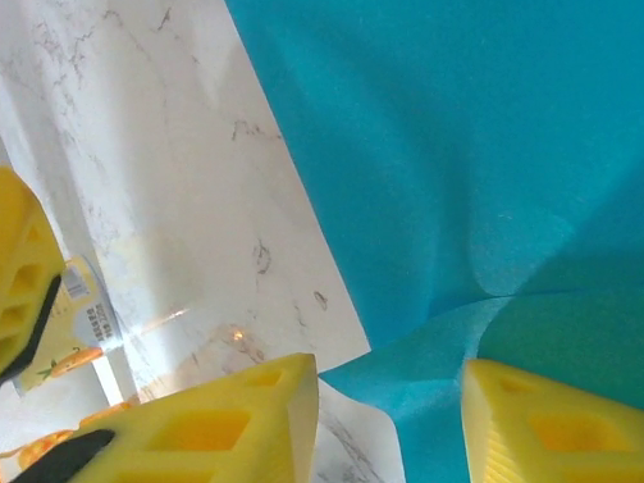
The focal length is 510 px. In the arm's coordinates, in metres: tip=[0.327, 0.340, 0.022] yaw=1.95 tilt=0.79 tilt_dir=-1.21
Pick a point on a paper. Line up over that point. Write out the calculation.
Paper: pixel (519, 68)
Going straight down, the gripper lands at: (417, 364)
Gap right in the image ≈ 0.014 m
Gap up in the image ≈ 0.058 m
Image right, in the arm's axes = (cos(yaw), sin(yaw)) = (cos(1.95), sin(1.95)) = (-0.370, 0.929)
Image up, in the arm's axes = (-sin(yaw), cos(yaw)) = (-0.929, -0.370)
Move = gap right × image right + gap up × image up = 0.014 × (-0.370, 0.929) + 0.058 × (-0.929, -0.370) = (-0.059, -0.008) m
Target = tip + move = (0.327, 0.340) + (-0.059, -0.008) = (0.268, 0.332) m
Distance to move = √((-0.059)² + (-0.008)²) = 0.060 m
Lined up before the move (within 0.02 m)? 0.060 ≥ 0.02, so no
